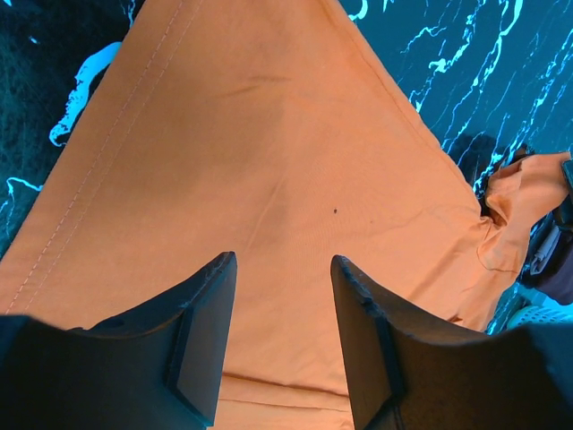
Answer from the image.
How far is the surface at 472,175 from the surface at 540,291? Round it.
17 inches
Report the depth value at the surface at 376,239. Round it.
11 inches
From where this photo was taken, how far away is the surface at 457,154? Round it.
12 inches
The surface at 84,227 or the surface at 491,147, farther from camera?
the surface at 491,147
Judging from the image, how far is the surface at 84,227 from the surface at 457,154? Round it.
12 inches
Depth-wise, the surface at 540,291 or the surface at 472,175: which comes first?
the surface at 472,175
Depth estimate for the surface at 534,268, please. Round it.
24 inches
